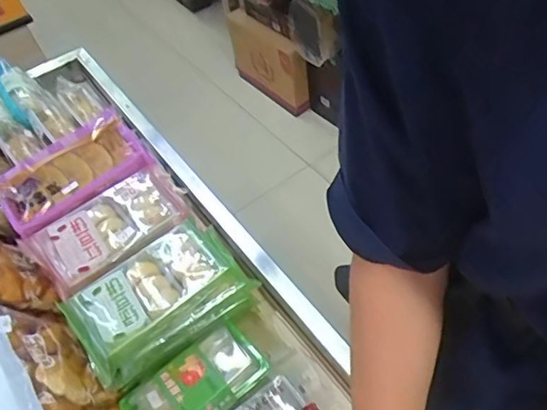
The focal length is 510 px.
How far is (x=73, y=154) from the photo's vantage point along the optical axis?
69.4 cm

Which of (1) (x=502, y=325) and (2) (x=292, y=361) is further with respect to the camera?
(2) (x=292, y=361)

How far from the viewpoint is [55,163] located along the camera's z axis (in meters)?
0.693

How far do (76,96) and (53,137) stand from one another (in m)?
0.086

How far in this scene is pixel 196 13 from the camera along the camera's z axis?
105.29 inches

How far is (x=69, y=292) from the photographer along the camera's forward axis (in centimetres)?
58.9

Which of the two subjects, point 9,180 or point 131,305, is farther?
point 9,180

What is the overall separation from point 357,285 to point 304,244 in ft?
4.568

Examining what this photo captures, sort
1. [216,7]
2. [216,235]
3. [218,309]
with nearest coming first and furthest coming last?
1. [218,309]
2. [216,235]
3. [216,7]

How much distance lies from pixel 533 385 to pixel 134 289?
0.406 meters

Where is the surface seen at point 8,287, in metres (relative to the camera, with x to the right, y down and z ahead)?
(-0.310, 0.097, 0.614)

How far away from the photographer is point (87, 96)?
85.0cm

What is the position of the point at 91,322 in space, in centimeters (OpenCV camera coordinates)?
(-19.1, 12.4, 54.7)

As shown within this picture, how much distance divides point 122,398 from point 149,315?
130 mm

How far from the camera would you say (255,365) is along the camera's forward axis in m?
0.612

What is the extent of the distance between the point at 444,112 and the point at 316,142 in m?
1.893

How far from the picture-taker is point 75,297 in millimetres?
570

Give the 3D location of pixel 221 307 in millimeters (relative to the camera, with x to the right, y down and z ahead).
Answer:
(-63, 124, 619)

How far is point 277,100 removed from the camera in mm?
2126

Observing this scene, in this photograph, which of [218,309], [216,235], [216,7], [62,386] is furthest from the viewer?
[216,7]

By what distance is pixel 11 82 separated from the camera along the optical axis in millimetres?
870

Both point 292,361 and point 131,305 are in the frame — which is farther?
point 292,361

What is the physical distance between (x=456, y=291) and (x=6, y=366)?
0.437 meters
